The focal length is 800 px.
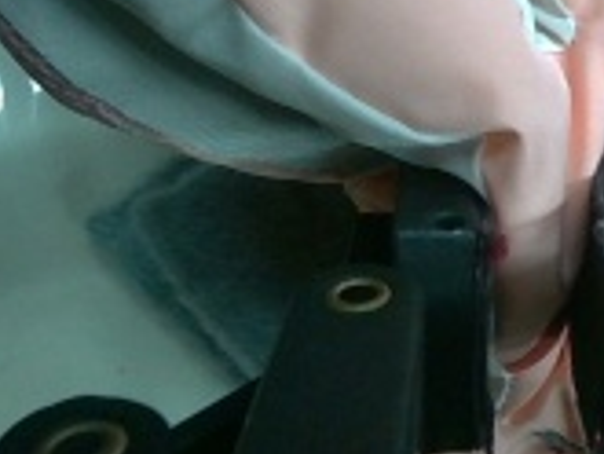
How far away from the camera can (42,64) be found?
0.083 m

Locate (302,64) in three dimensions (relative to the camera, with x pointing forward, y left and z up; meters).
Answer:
(0.073, 0.000, 0.015)

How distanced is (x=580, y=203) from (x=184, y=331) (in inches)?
4.41

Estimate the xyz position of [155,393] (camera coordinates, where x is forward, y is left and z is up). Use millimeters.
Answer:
(174, 29, -33)

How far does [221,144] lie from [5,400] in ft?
0.333

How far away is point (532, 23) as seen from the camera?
0.076m

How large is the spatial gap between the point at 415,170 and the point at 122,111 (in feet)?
0.102

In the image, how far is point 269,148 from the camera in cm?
8.6

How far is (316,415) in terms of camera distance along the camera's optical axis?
0.060m

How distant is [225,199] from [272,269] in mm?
19

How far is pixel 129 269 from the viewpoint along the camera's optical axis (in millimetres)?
177

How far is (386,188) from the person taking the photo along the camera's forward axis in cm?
9.4

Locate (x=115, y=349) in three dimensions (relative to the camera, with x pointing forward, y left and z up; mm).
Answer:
(174, 37, -24)

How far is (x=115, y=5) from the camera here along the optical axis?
0.258ft

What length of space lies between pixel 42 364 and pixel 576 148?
0.403 feet

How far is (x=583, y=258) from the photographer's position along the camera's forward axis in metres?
0.085

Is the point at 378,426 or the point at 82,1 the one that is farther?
the point at 82,1

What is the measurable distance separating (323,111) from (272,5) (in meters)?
0.011

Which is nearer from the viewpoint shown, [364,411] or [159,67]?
[364,411]

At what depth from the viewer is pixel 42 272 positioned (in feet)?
0.565
